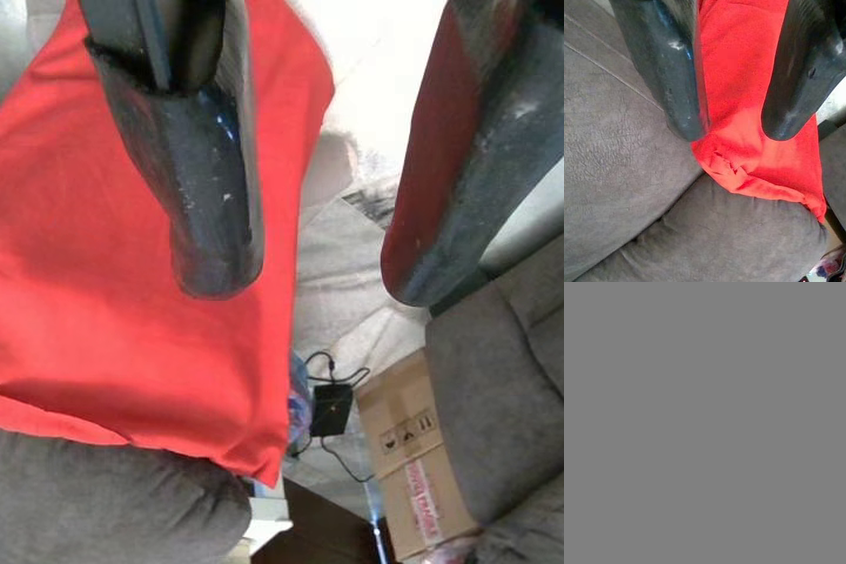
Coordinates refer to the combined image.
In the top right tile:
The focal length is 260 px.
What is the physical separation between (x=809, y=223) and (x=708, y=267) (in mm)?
165

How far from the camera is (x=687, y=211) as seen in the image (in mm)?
387

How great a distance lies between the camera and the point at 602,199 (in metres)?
0.322

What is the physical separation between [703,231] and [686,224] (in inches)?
1.13

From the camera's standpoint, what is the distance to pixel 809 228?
375 mm

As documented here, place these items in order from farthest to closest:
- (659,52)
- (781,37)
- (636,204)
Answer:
(636,204), (781,37), (659,52)

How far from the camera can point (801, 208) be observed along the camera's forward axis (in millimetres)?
377

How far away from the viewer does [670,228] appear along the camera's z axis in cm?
39.5

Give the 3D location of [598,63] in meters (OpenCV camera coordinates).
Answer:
(-0.104, -0.076, 0.263)

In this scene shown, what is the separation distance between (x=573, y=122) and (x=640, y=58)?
22.9 centimetres

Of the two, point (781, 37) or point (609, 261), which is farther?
point (609, 261)

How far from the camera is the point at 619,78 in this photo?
0.273 meters

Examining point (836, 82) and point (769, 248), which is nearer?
point (836, 82)

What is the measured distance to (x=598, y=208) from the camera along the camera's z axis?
12.99 inches

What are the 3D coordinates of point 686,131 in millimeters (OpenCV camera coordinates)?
(-6, -3, 87)

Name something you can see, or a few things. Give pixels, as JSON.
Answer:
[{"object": "pillow", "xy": [746, 83]}]

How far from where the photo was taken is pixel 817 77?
6.1cm

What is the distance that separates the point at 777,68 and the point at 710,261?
0.354m
